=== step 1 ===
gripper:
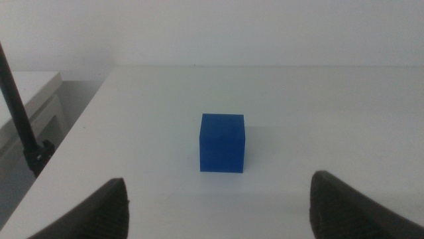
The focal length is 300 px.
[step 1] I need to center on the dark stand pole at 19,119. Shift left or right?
left
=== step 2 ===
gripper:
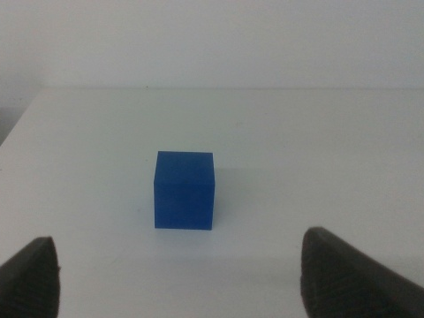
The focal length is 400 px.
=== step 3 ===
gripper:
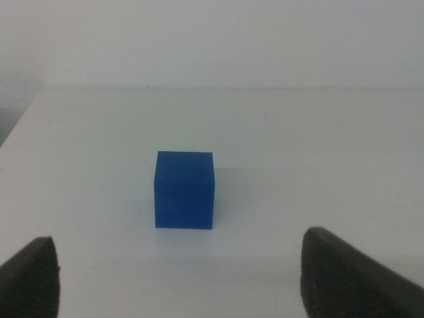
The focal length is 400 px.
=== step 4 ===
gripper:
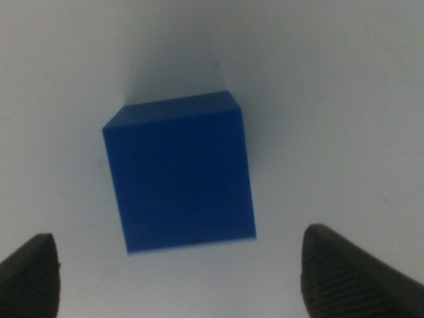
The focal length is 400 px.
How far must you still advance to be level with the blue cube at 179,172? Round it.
3 cm
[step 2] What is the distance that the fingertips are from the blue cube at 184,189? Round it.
21 cm
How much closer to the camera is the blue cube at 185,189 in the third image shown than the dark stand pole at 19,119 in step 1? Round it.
11 cm
